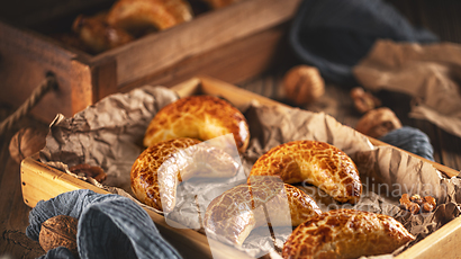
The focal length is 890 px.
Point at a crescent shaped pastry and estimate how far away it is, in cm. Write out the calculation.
Position in the image: (345, 237)
Opposite edges: (285, 243), (413, 235)
Size in the image = sqrt((413 - 285)^2 + (243 - 235)^2) = 128 px
True size ≈ 10.4 cm
Distance from the camera = focal length * true size / size in the image = 890 * 10.4 / 128 = 72.3 cm
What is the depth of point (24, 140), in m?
0.94
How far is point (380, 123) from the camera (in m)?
1.02
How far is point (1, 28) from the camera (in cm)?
103.3
